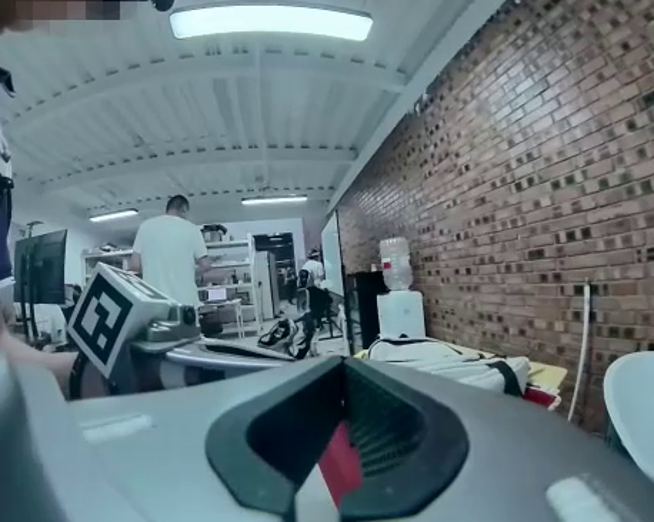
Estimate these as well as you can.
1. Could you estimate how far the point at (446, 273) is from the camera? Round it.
approx. 147 cm
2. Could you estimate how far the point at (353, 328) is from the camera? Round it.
approx. 246 cm
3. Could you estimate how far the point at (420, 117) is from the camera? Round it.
approx. 148 cm
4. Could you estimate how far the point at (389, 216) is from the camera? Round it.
approx. 223 cm
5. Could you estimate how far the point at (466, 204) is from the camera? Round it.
approx. 121 cm
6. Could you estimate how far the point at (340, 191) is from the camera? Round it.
approx. 387 cm
